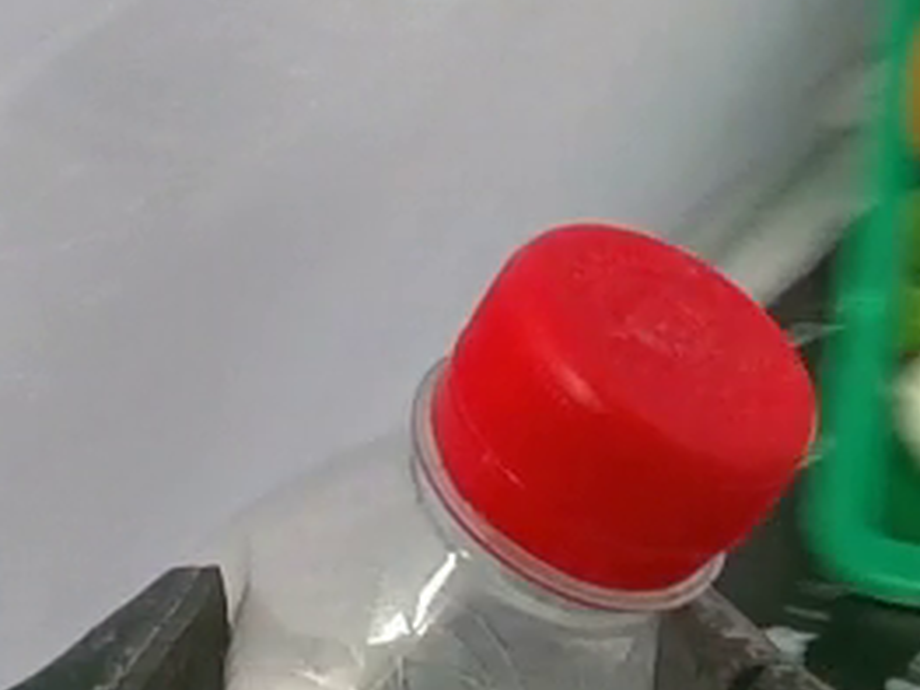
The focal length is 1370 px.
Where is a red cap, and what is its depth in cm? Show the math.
Position in the image: (620, 411)
Opposite edges: (475, 316), (766, 510)
Apparent size = √((766 - 475)² + (510 - 316)²) = 350 px
Real size ≈ 2.9 cm
Distance = focal length · real size / apparent size = 1370 · 2.9 / 350 = 11.4 cm
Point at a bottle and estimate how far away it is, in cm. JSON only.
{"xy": [456, 597], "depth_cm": 12.9}
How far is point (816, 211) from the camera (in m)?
0.436
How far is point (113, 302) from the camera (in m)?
0.280
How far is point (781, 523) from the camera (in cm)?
39.4
